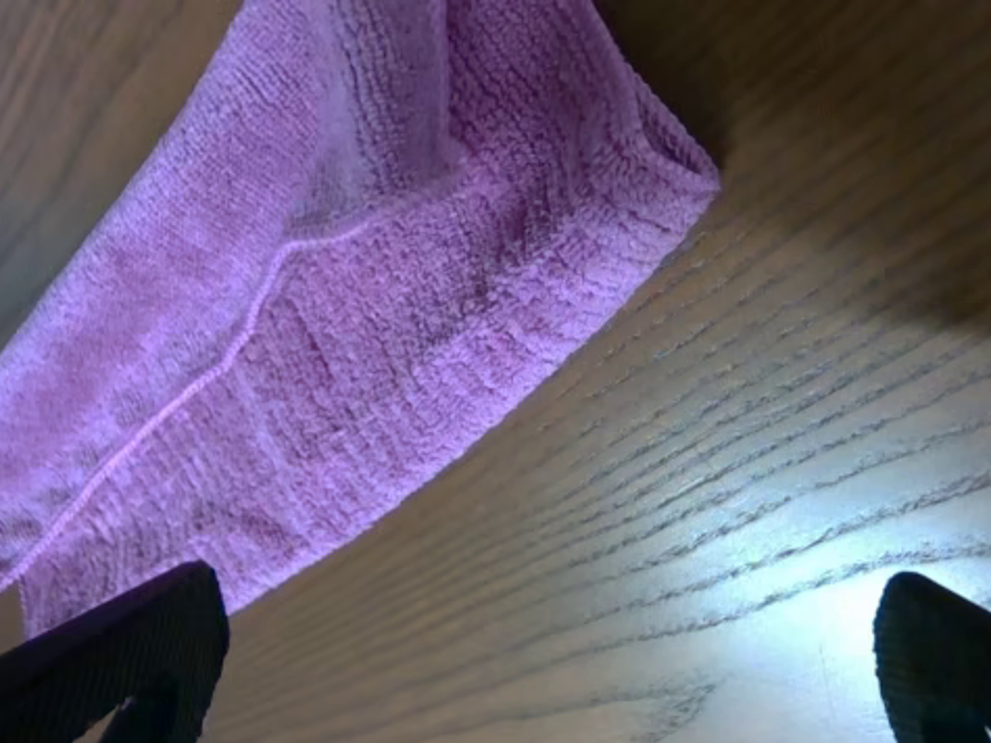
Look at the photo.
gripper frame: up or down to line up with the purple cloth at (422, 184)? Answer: up
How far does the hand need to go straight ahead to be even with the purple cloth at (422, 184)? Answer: ~65 millimetres
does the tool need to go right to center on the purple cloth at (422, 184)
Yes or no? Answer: no
